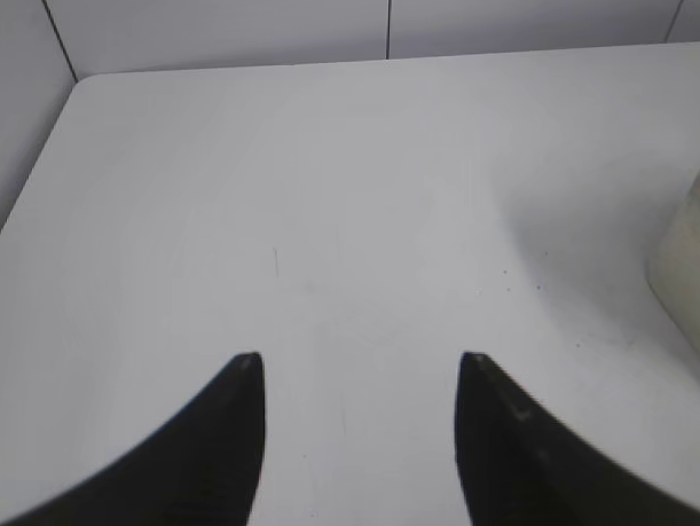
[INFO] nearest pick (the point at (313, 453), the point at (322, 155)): The point at (313, 453)
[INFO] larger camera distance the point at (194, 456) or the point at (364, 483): The point at (364, 483)
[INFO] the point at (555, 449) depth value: 8.2 cm
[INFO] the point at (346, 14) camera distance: 68.4 cm
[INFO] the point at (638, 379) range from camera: 39.8 cm
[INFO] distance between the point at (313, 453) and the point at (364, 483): 3.7 cm
